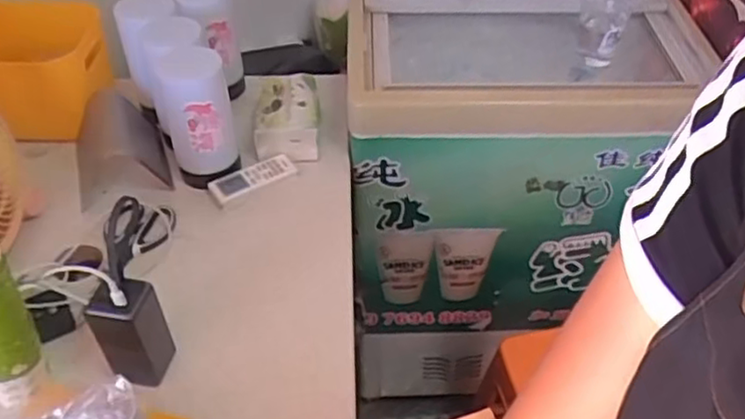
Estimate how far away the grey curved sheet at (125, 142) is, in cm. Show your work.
Edge pixels: (96, 93), (96, 205)
Actual size ≈ 15.9 cm
Size in pixels = 205 − 93 = 112 px
Focal length ≈ 660 px
Distance = focal length × actual size ÷ size in pixels = 660 × 15.9 ÷ 112 = 93.7 cm
